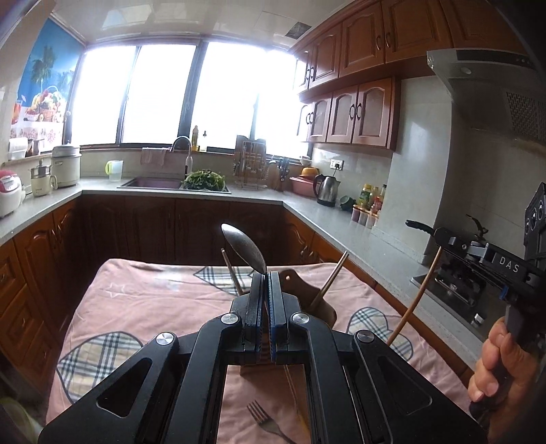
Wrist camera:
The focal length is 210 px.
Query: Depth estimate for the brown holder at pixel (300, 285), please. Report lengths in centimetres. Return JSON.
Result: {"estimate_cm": 33.2}
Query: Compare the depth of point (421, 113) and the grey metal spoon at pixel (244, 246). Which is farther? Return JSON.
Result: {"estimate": "point (421, 113)"}
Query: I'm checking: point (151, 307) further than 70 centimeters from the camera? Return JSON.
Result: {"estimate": false}
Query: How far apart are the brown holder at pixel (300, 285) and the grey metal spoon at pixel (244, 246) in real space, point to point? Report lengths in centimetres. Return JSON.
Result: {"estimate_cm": 24.4}
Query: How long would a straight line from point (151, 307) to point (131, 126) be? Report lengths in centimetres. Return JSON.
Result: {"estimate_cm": 194.4}
